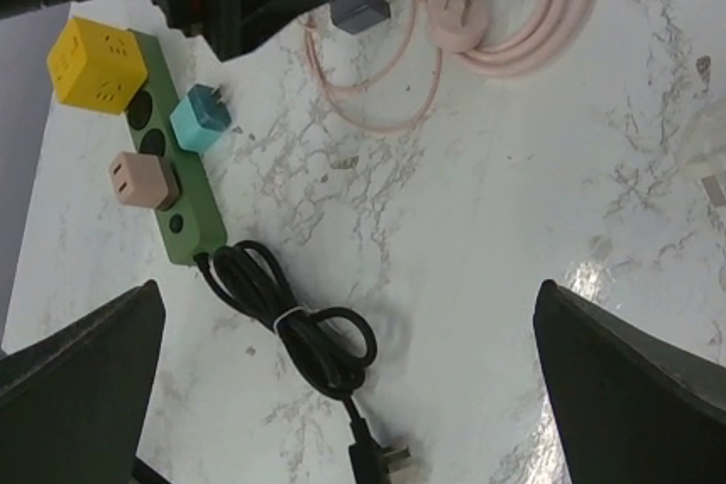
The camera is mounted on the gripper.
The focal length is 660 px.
Q1. Would the green power strip at (192, 225) be right of centre in a horizontally flipped copy of this image?
A. yes B. no
A1. A.

Q2. Does the green power strip at (192, 225) lie within pixel columns 0 to width / 2?
A. no B. yes
A2. B.

Q3. Suppose the image is a map with north at the top. Is the green power strip at (192, 225) north of the yellow plug at (97, 68)?
A. yes B. no
A3. B.

